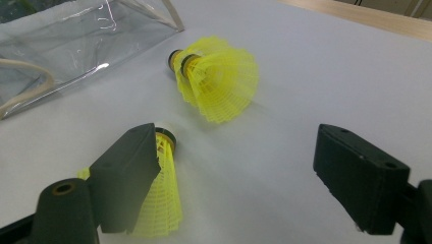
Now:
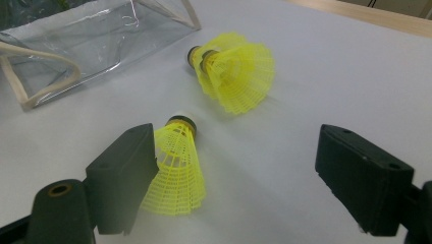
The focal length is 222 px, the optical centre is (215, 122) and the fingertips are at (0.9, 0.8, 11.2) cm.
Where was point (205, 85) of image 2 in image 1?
[186, 93]
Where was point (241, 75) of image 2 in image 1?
[225, 81]
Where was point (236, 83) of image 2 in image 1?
[220, 89]
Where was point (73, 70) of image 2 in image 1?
[46, 77]
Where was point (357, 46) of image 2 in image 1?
[345, 47]
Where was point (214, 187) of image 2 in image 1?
[195, 204]
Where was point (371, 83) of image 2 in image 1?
[362, 86]
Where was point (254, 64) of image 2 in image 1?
[237, 69]
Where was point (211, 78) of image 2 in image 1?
[192, 85]
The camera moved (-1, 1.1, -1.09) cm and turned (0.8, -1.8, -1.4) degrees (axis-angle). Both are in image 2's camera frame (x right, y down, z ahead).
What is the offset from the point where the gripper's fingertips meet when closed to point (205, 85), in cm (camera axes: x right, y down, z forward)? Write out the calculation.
In image 1: (186, 93)
Lens distortion: small
Corrected for the turn = (186, 93) rotated by (-0.8, 1.8, 1.4) degrees = (194, 96)
Shift in x = 194 - 205 = -11 px
Pixels from centre = 194 - 215 = -21 px
Depth = (focal length · move right - pixels from centre · move ahead) / shift = (222 · (-1) - (-21) · (-1.09)) / (-11) = (-222 - 22.89) / (-11) = -244.89 / (-11) = 22.3 cm
Right of the camera = (x - centre x) · depth / focal length = (205 - 215) · 22.3 / 222 = -1.0 cm
Down from the camera = (y - centre y) · depth / focal length = (85 - 122) · 22.3 / 222 = -3.7 cm
Offset = (right, down, depth) - fingertips = (-1.0, -3.7, 22.3) - (0.9, 0.8, 11.2) = (-1.9, -4.5, 11.1) cm
Is that point where the fingertips would close? no
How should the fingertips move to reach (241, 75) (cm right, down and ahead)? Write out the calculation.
In image 1: (225, 81)
Lens distortion: small
Corrected for the turn = (225, 81) rotated by (-0.8, 1.8, 1.4) degrees = (233, 84)
Shift in y = 84 - 75 = 9 px, too small to triangulate
Depth by eye ≈ 22.8 cm
Right of the camera = (x - centre x) · depth / focal length = (241 - 215) · 22.8 / 222 = 2.7 cm
Down from the camera = (y - centre y) · depth / focal length = (75 - 122) · 22.8 / 222 = -4.8 cm
Offset = (right, down, depth) - fingertips = (2.7, -4.8, 22.8) - (0.9, 0.8, 11.2) = (1.8, -5.6, 11.6) cm
Is that point where the fingertips would close? no
